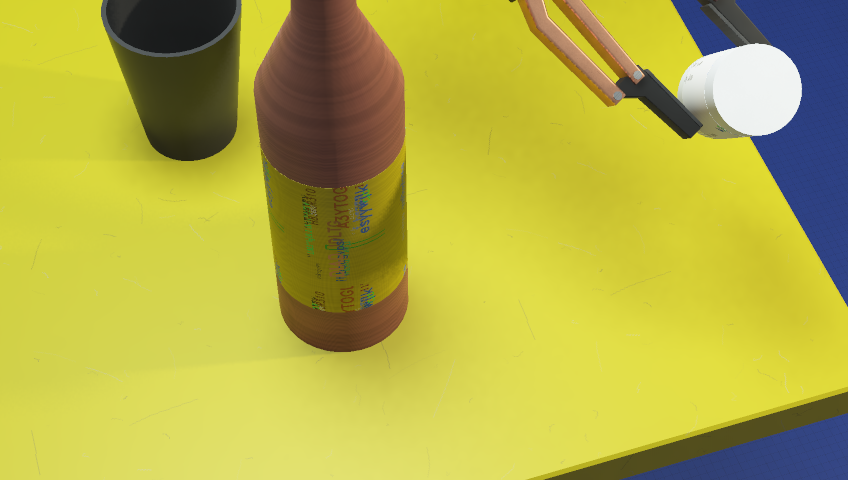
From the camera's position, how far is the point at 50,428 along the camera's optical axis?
962mm

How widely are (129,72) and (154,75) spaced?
0.82 inches

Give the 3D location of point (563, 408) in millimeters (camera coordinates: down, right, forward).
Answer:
(95, 78, 969)

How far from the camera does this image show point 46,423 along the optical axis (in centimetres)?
96.4

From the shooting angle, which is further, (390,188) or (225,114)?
(225,114)

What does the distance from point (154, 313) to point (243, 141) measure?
139 millimetres

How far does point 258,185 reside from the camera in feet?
3.501

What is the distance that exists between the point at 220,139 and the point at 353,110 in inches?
9.95

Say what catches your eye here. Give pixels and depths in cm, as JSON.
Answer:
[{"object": "bottle", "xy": [741, 91], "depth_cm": 86.3}]

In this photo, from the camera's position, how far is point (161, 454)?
0.951 metres

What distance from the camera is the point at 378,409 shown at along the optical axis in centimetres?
96.9

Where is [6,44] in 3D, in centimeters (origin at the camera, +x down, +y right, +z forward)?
(-12.9, -27.6, 114.1)

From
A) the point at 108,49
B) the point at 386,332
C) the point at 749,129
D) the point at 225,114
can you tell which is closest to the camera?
the point at 749,129

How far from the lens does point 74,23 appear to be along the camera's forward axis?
115.2 cm

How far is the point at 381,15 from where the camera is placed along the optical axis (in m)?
1.156

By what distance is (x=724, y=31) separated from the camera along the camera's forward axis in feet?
3.000

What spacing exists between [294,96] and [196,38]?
0.259m

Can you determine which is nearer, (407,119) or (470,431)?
(470,431)
